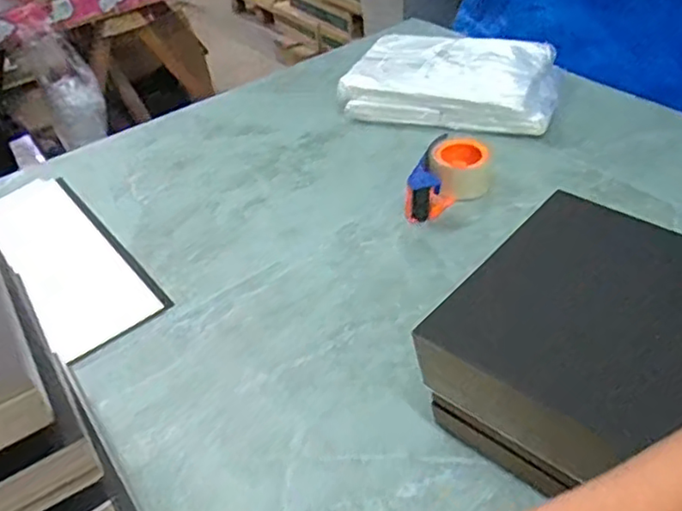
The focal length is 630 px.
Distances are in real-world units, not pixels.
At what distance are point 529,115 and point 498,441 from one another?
576 millimetres

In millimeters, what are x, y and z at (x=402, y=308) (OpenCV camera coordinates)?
(73, 63, 744)

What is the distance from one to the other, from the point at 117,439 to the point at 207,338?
143 mm

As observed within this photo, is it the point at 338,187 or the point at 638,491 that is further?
the point at 338,187

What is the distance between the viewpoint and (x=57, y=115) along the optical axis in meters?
1.92

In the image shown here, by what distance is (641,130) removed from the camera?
974 millimetres

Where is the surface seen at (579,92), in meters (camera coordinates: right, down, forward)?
(0.409, -0.280, 1.054)

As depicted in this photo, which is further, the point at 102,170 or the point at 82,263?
the point at 102,170

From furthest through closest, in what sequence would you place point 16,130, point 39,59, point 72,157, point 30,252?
point 16,130
point 39,59
point 72,157
point 30,252

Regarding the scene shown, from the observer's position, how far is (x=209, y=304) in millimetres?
777

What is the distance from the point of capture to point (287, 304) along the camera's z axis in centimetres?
77.7

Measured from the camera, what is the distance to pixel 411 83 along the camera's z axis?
103.5cm

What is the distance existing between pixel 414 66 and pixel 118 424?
73.9 centimetres

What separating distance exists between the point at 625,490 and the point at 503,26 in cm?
171.2

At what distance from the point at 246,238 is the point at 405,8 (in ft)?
6.17

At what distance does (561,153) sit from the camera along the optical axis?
0.95 meters

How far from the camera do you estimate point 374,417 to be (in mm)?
634

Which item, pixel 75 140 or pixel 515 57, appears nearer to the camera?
pixel 515 57

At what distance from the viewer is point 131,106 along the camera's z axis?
2331 millimetres

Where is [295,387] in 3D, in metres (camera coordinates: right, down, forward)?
(-0.048, 0.138, 0.673)

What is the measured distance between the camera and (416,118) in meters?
1.03

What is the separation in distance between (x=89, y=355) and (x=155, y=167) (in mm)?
381

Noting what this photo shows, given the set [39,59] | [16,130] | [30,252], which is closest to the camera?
[30,252]
